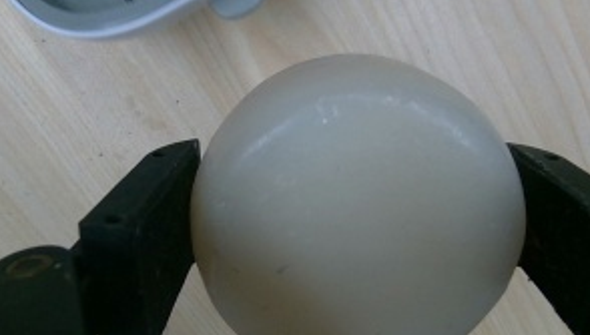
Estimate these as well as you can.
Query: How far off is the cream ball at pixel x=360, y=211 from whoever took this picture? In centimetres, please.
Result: 7.7
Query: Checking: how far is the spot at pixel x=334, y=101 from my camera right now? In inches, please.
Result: 2.8
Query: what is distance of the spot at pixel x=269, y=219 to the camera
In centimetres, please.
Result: 7.8
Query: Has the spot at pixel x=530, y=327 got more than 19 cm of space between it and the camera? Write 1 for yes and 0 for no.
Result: 1
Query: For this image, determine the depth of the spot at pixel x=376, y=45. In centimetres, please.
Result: 20.0
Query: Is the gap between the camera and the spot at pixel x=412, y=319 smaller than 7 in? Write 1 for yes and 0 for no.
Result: 1
